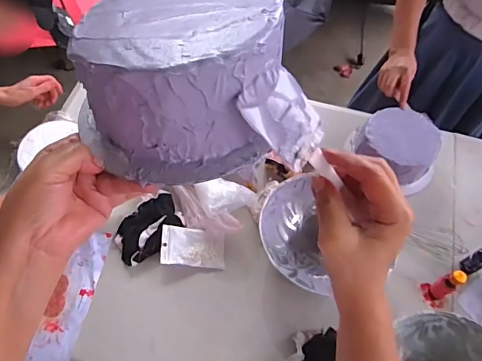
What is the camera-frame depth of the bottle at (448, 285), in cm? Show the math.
Edges: (423, 297), (468, 277)
Physical size across the line of sight ≈ 8.9 cm
Size in pixels = sqrt((468 - 423)^2 + (297 - 277)^2) = 49 px
Focal length ≈ 410 px
Distance from the camera = focal length * physical size / size in pixels = 410 * 8.9 / 49 = 74.5 cm
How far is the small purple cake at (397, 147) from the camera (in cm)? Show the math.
Edges: (368, 119), (433, 166)
Physical size across the line of sight ≈ 17.0 cm
Size in pixels = sqrt((433 - 368)^2 + (166 - 119)^2) = 80 px
Distance from the camera = focal length * physical size / size in pixels = 410 * 17.0 / 80 = 87.1 cm
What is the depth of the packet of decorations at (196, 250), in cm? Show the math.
Edges: (161, 244), (224, 251)
Physical size across the line of sight ≈ 12.5 cm
Size in pixels = sqrt((224 - 161)^2 + (251 - 244)^2) = 63 px
Distance from the camera = focal length * physical size / size in pixels = 410 * 12.5 / 63 = 81.3 cm
